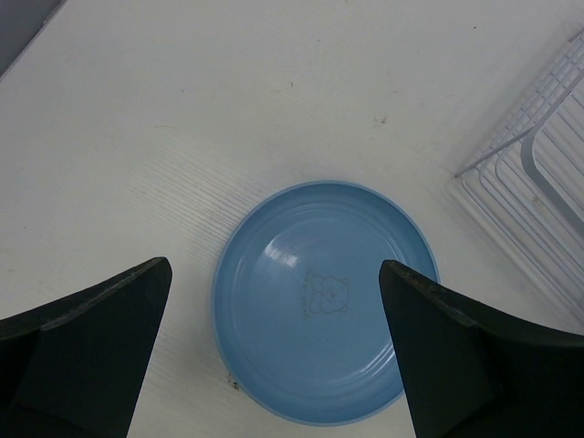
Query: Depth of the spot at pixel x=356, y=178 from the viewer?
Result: roughly 13.1 inches
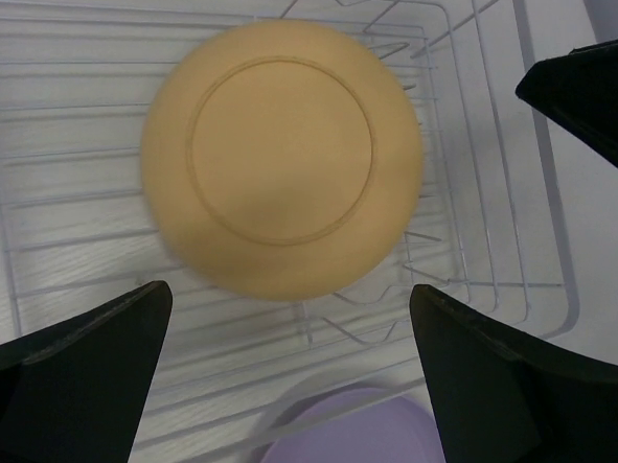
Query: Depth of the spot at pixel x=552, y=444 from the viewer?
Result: roughly 2.5 inches
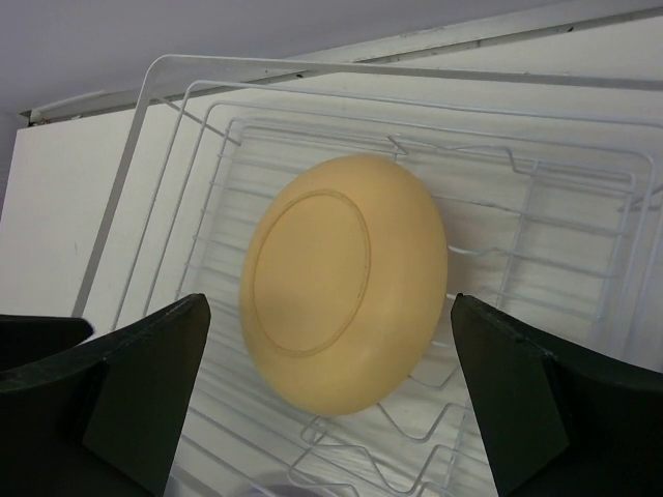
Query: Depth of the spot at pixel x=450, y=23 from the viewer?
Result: roughly 14.5 inches
